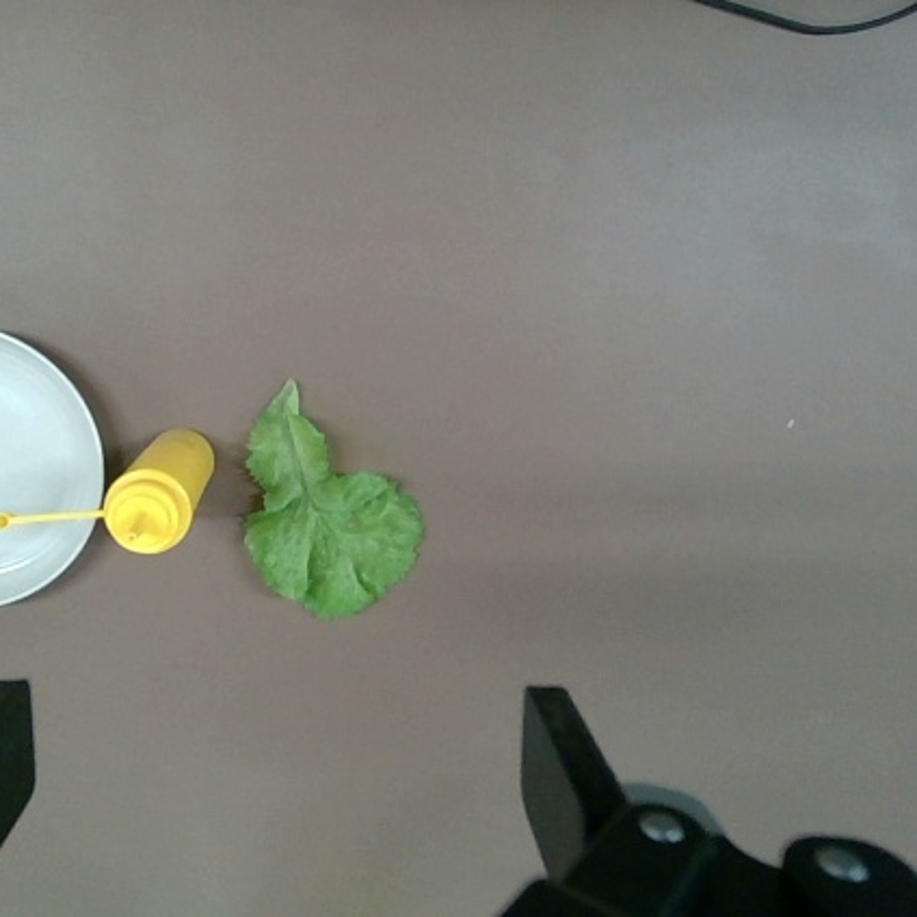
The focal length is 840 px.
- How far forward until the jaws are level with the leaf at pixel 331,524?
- 42.0 centimeters
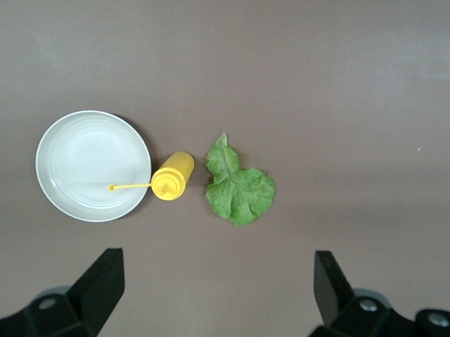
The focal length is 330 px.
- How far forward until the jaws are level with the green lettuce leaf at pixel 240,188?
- 41.8 centimeters
